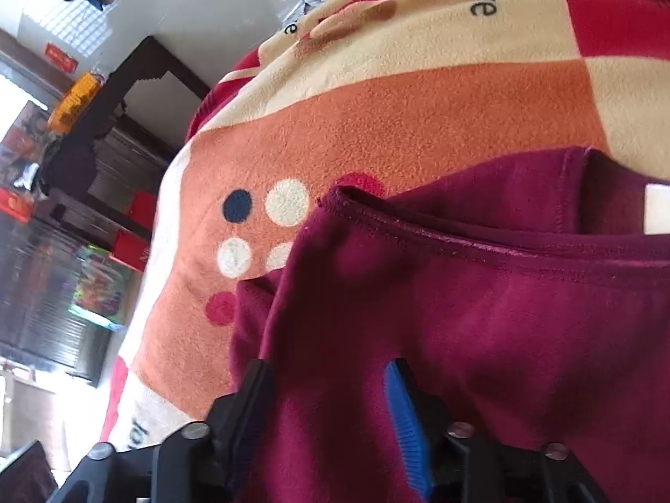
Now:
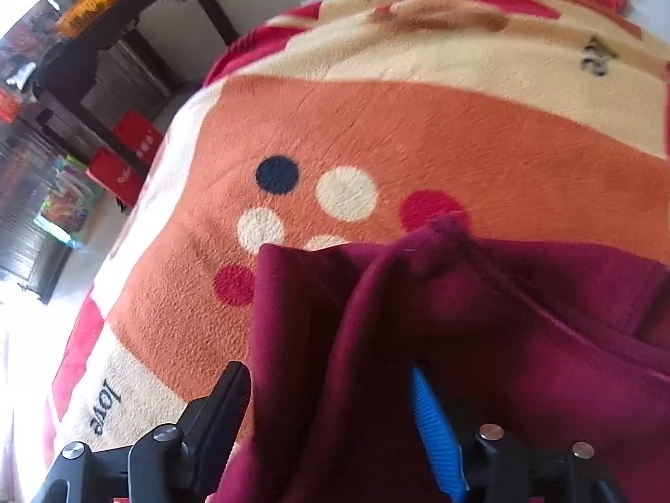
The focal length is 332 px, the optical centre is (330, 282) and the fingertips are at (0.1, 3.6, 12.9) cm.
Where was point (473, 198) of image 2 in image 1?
[383, 166]
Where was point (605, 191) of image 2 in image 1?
[512, 110]
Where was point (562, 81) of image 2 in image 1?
[454, 33]
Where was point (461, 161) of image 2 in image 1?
[370, 140]
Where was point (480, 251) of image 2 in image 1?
[369, 207]
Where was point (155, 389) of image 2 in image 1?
[172, 415]
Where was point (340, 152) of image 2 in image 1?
[278, 169]
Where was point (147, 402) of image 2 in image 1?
[168, 428]
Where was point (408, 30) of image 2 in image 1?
[320, 47]
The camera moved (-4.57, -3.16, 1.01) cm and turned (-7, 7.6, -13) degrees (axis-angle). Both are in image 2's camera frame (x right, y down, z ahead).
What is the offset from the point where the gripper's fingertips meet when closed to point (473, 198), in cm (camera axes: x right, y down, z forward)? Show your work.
Match in image 1: (383, 166)
Lens distortion: too large to triangulate
Estimated depth ~ 14.2 cm
Right of the camera ~ 6.7 cm
Down from the camera ~ -4.0 cm
Offset = (right, down, depth) - fingertips = (6.7, -4.0, 14.2) - (0.1, 3.6, 12.9) = (6.6, -7.6, 1.3) cm
Between the fingers? no
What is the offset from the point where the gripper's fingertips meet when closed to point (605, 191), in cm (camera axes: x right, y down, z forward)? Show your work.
Match in image 1: (512, 110)
Lens distortion: too large to triangulate
Estimated depth ~ 11.3 cm
Right of the camera ~ 13.1 cm
Down from the camera ~ -4.3 cm
Offset = (right, down, depth) - fingertips = (13.1, -4.3, 11.3) - (0.1, 3.6, 12.9) = (13.0, -7.9, -1.6) cm
Between the fingers? no
